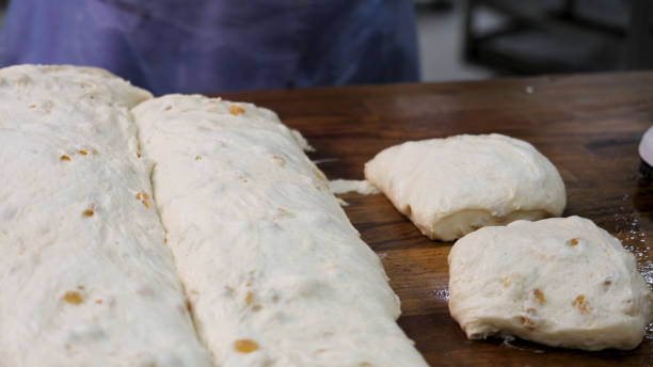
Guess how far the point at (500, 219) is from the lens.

Around 0.806 metres

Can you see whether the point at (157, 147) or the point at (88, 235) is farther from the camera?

The point at (157, 147)

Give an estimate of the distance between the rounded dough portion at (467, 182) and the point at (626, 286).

Around 0.158 metres

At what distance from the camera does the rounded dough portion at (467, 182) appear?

Around 0.806 metres

